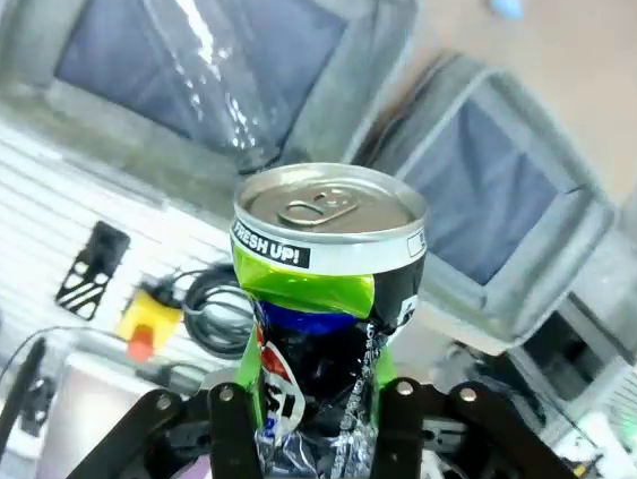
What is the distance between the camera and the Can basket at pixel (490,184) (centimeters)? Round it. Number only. 44
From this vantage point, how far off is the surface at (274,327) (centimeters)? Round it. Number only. 11
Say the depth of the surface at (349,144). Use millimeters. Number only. 304
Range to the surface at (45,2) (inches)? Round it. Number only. 9
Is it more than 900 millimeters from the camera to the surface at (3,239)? no
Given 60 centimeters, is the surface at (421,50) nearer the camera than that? yes
